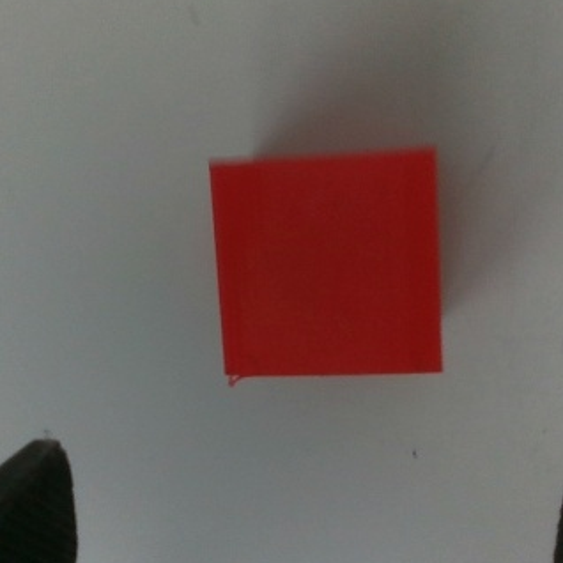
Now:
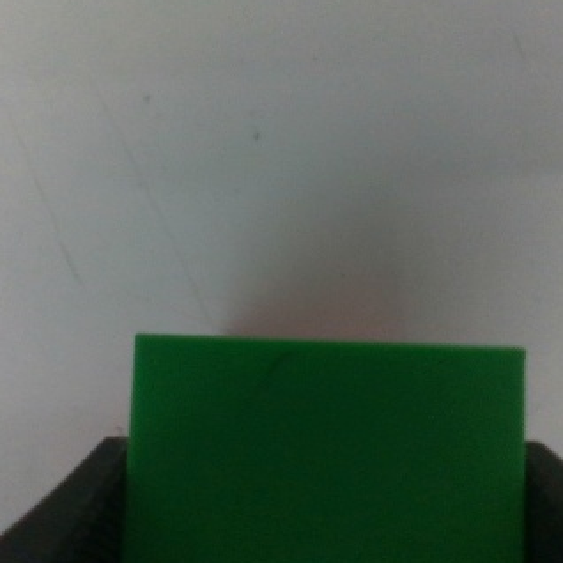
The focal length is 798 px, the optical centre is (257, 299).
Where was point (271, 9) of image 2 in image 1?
out of view
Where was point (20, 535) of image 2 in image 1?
on the gripper
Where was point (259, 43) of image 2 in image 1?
out of view
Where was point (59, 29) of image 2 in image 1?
out of view
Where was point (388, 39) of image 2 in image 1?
out of view
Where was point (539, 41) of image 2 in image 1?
out of view
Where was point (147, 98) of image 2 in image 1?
out of view
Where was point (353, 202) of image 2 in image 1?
out of view
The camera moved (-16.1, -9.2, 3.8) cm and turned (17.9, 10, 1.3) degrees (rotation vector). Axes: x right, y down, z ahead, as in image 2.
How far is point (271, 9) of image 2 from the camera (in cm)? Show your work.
Same point in image 1: out of view, so can't triangulate
Depth by eye ≈ 21.4 cm
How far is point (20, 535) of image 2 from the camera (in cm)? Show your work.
Same point in image 1: it moves with the camera, so can't triangulate
Depth by eye ≈ 8.8 cm
